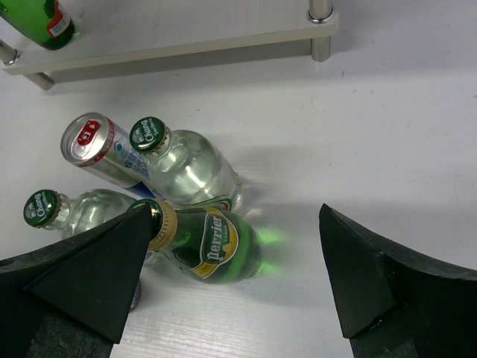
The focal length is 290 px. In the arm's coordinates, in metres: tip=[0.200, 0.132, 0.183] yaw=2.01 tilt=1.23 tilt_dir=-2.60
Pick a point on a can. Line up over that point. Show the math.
Can: pixel (100, 150)
Going straight down, the gripper lands at: (285, 249)
Error right in the picture ≈ -0.138 m
Error up in the picture ≈ 0.073 m
Picture right, in the arm's axes = (cos(yaw), sin(yaw)) = (cos(2.01), sin(2.01)) = (-0.425, 0.905)
Picture up, in the arm's axes = (-sin(yaw), cos(yaw)) = (-0.905, -0.425)
Move = error right × picture right + error up × picture up = -0.138 × (-0.425, 0.905) + 0.073 × (-0.905, -0.425) = (-0.007, -0.156) m
Goal = tip + move = (0.200, 0.132) + (-0.007, -0.156) = (0.193, -0.024) m
Length of the move = √((-0.007)² + (-0.156)²) = 0.156 m
Lined up before moving (within 0.02 m)? 0.156 ≥ 0.02, so no
